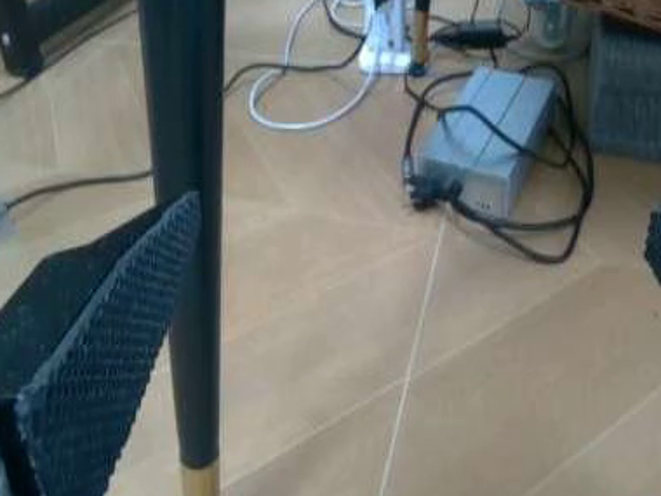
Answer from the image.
Kindly provide the distance between pixel x=651, y=361 and pixel x=362, y=122. Answer in m. Round it. Return JSON. -> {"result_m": 0.52}
depth from camera for pixel x=362, y=122
Answer in m. Round it. Return JSON. -> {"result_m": 0.92}
From the camera's point of view, is pixel x=501, y=49 more than 2 m away? Return JSON. -> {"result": false}
What's the range from the camera to pixel x=329, y=152 in m? Round it. Return JSON. -> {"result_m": 0.87}
Please compare pixel x=486, y=375 and pixel x=411, y=194 and say which is nearer to the camera. Return JSON. -> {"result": "pixel x=486, y=375"}
